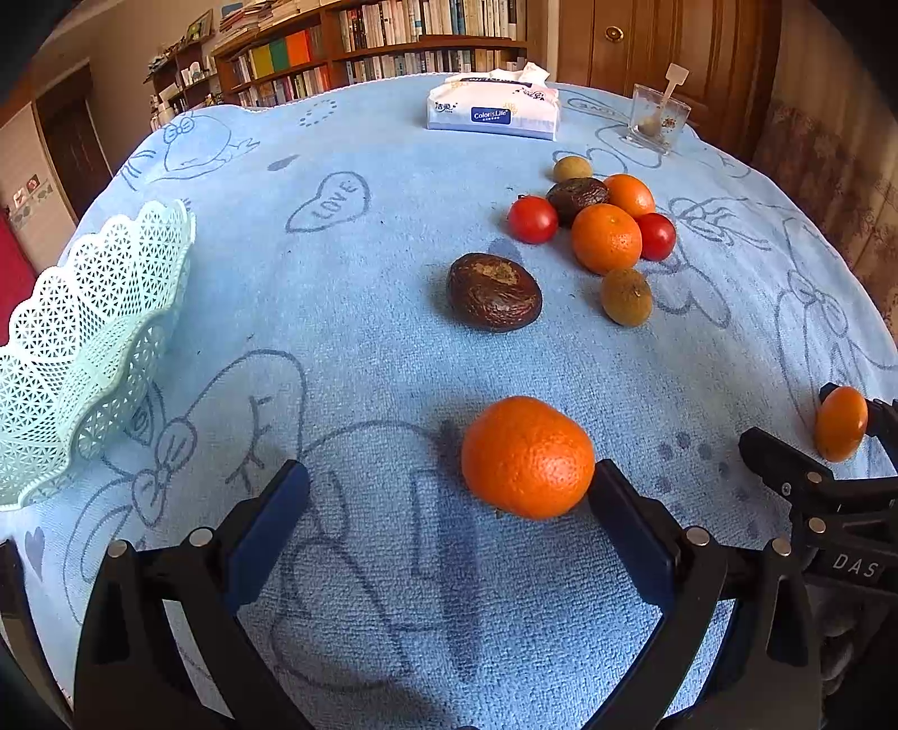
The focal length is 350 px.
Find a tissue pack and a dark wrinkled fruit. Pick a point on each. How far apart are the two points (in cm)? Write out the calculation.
Tissue pack: at (500, 102), depth ≈ 24.9 cm
Dark wrinkled fruit: at (494, 295), depth ≈ 12.9 cm
Offset across the image ≈ 22.1 cm
Depth offset = 24.9 - 12.9 = 12.0 cm
Straight-line distance = √(offset across the image² + depth offset²) = √(22.1² + 12.0²) = 25.1 cm
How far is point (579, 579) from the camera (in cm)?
8.6
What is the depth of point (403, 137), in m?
0.276
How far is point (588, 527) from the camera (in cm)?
9.6
